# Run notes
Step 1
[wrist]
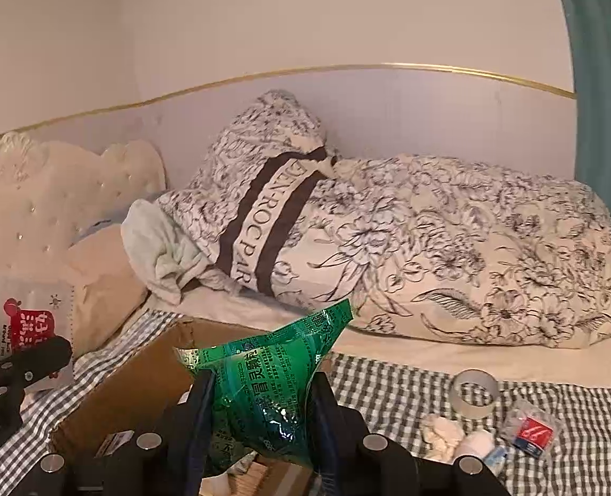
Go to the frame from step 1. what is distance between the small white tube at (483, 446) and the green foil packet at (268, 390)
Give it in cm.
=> 37.5
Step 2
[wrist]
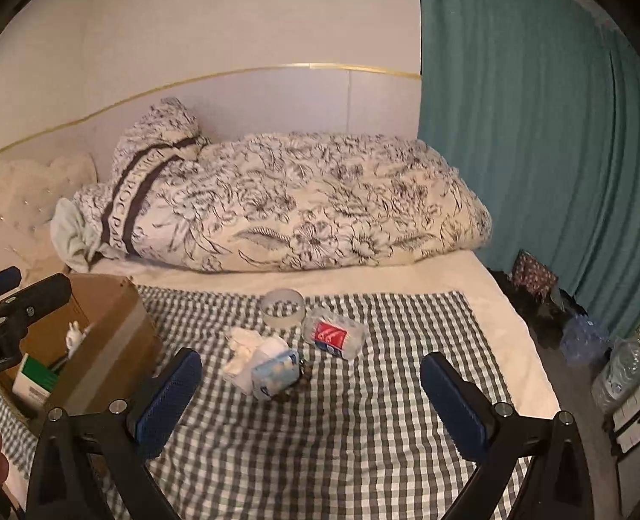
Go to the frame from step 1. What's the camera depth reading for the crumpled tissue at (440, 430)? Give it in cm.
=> 35.6
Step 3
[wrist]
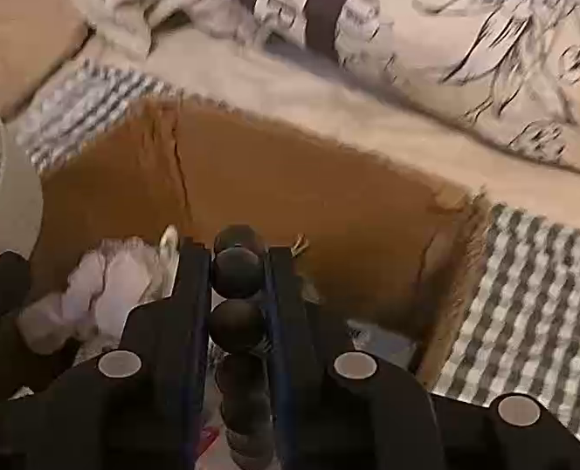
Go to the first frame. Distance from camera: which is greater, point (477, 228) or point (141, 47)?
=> point (141, 47)
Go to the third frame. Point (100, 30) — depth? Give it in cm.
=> 62.3
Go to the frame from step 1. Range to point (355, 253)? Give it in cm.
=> 59.4
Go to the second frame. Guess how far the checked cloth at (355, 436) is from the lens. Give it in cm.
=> 28.5
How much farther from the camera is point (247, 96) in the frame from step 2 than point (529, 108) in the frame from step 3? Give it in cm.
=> 60.1
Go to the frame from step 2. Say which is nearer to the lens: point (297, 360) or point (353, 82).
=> point (297, 360)
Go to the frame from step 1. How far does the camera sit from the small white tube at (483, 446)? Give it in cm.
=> 31.2
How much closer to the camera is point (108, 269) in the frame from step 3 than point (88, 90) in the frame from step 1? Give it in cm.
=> 95.5
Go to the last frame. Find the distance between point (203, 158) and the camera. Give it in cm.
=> 35.8
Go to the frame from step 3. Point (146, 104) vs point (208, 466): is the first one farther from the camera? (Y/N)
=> Y
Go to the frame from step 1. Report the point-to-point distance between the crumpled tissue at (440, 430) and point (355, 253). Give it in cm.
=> 33.8
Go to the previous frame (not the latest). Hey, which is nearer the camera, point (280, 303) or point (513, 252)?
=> point (280, 303)
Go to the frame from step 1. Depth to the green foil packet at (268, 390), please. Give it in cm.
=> 9.9
